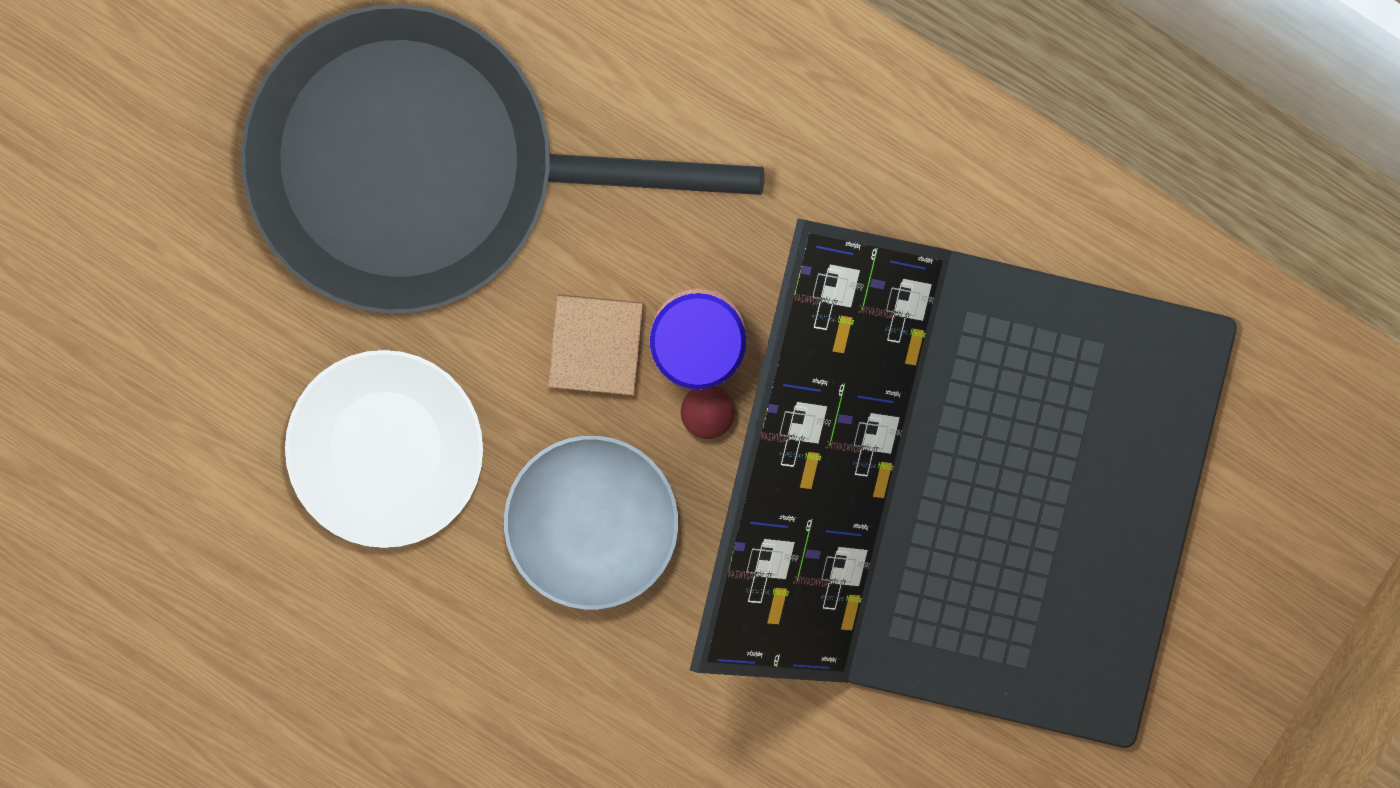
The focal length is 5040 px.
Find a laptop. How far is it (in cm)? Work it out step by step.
Pixel: (964, 484)
Opposite edges: (915, 698), (1018, 266)
Size in pixels = sqrt((1018 - 915)^2 + (698 - 266)^2) = 444 px
Physical size: about 35.0 cm
Distance = focal length * physical size / size in pixels = 5040 * 35.0 / 444 = 397.3 cm
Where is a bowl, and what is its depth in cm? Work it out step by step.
Pixel: (591, 522)
Opposite edges: (504, 522), (677, 522)
Size in pixels = 677 - 504 = 173 px
Physical size: about 13.6 cm
Distance = focal length * physical size / size in pixels = 5040 * 13.6 / 173 = 396.2 cm
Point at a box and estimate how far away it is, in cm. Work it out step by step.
Pixel: (595, 344)
Opposite edges: (591, 390), (600, 298)
Size in pixels = sqrt((600 - 591)^2 + (390 - 298)^2) = 92 px
Physical size: about 7.2 cm
Distance = focal length * physical size / size in pixels = 5040 * 7.2 / 92 = 394.4 cm
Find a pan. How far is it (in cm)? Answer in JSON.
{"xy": [415, 160], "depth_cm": 395.5}
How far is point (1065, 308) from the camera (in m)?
3.953
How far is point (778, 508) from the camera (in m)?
3.831
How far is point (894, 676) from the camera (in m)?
3.970
